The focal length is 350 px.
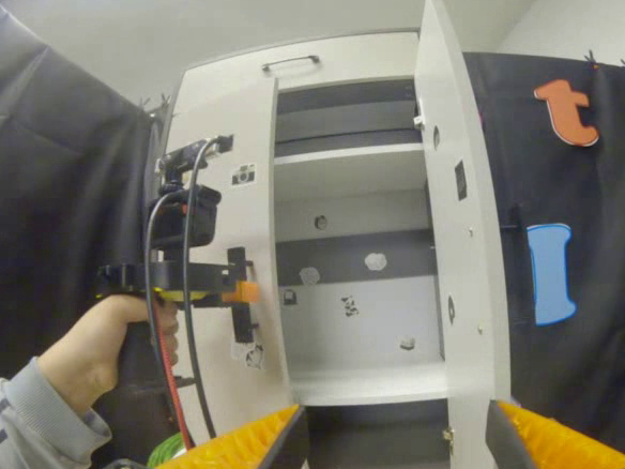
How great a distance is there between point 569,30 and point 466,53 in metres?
0.713

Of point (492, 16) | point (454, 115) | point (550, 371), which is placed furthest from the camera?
point (492, 16)

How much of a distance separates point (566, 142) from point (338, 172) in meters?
0.655

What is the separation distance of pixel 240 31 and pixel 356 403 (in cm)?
200.5

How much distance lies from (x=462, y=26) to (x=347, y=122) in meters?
1.617

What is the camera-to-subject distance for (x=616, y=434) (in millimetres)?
573

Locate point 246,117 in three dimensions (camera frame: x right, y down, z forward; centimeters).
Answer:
(-13.3, -24.8, 60.9)

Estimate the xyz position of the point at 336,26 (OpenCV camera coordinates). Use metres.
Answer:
(0.046, -1.336, 1.619)

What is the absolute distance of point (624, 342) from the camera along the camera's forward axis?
60.5 cm

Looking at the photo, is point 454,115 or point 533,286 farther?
point 533,286

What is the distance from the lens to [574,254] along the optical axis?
0.697 m

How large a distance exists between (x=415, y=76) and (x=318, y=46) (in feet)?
0.737

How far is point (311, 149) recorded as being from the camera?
0.850 metres

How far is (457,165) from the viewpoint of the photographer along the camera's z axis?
31.6cm

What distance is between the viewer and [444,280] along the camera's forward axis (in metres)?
0.447

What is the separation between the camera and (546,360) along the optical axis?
698mm

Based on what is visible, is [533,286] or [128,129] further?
[128,129]

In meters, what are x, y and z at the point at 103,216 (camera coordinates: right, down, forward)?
(-0.723, -0.085, 1.018)

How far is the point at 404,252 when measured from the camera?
0.799 meters

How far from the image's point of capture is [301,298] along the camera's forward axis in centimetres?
84.1

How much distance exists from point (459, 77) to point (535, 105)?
0.755 m

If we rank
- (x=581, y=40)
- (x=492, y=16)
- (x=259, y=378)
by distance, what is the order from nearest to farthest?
1. (x=259, y=378)
2. (x=581, y=40)
3. (x=492, y=16)

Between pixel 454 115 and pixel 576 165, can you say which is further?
pixel 576 165
